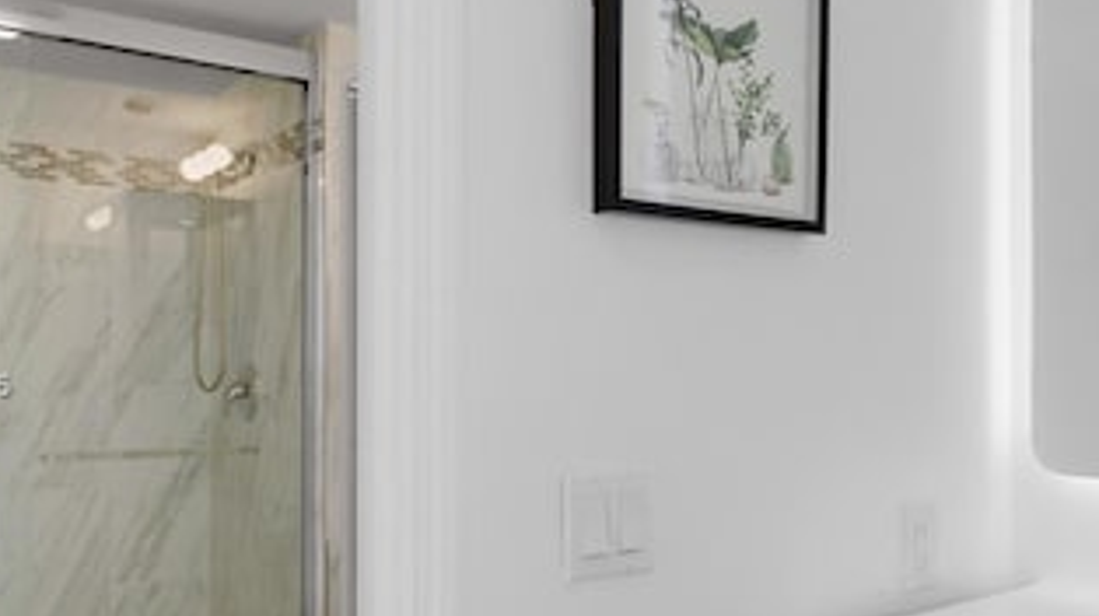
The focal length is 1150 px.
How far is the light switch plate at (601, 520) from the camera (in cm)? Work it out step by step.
Opposite edges: (606, 474), (606, 578)
Real span ≈ 12.2 cm
Span in pixels = 578 - 474 = 104 px
Distance = focal length × real span / span in pixels = 1150 × 12.2 / 104 = 134.9 cm
